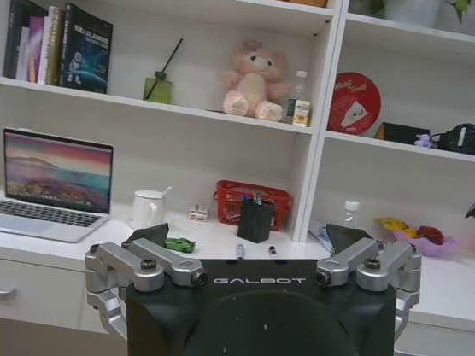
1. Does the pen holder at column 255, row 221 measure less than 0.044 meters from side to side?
No
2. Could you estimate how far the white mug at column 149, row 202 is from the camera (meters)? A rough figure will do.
Maybe 0.85 meters.
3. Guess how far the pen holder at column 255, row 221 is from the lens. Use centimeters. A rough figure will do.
Roughly 92 centimeters from the viewpoint.
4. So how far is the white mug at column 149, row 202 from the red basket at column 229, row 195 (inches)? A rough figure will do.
approx 11 inches
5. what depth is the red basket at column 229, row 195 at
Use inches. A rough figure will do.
Somewhere near 41 inches.
